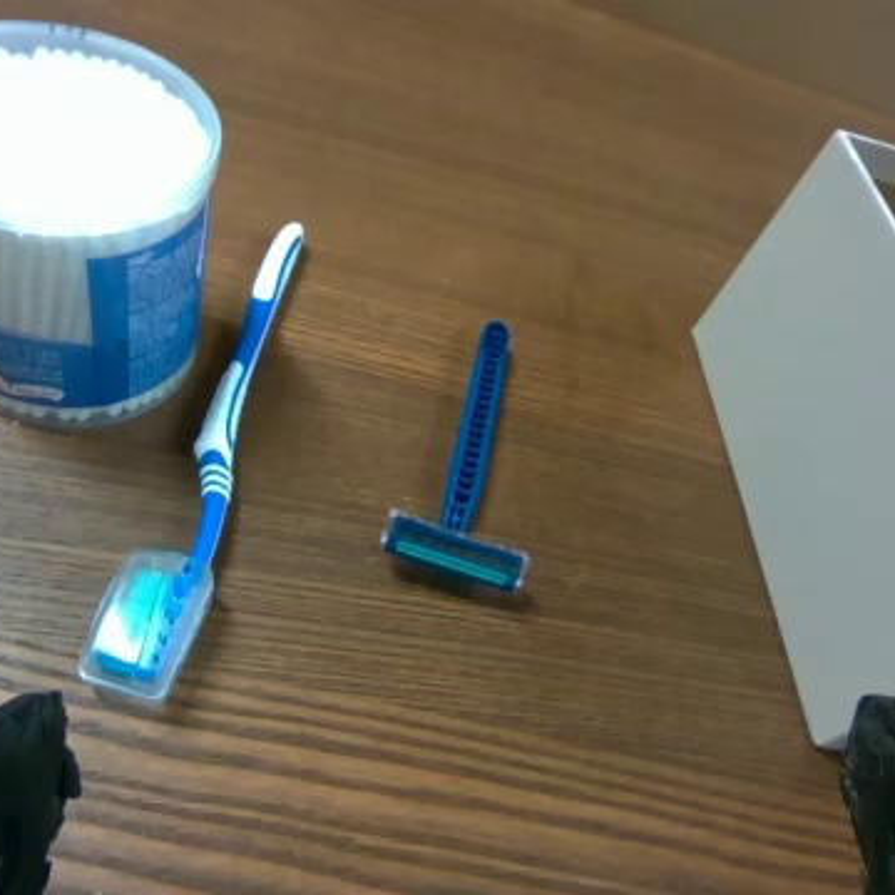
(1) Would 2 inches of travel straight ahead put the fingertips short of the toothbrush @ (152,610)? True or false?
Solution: True
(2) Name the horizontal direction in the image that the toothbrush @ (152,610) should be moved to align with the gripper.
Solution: Right
